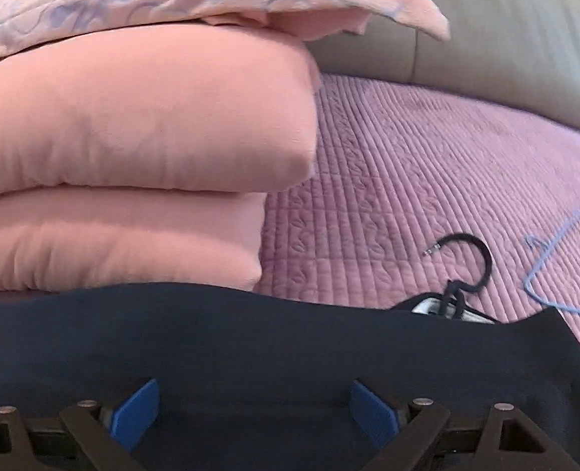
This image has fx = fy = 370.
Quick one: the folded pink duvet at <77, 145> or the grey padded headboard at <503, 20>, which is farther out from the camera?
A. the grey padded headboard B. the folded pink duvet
A
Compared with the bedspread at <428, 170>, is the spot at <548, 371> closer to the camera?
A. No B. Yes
B
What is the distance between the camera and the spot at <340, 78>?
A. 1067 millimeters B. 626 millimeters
B
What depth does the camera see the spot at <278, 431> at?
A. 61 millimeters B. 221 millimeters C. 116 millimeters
C
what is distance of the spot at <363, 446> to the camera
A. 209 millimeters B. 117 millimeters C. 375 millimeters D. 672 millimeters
B
